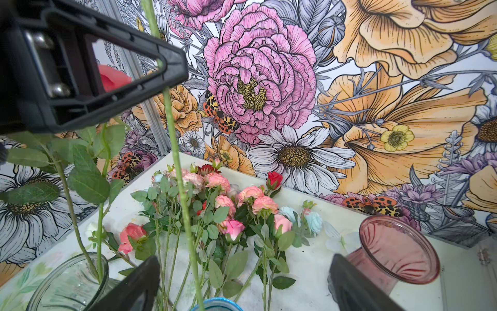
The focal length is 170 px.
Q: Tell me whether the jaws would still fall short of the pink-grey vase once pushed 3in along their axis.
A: Yes.
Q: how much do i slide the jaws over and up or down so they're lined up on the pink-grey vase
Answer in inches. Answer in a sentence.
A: The offset is 9.3in right and 6.1in down.
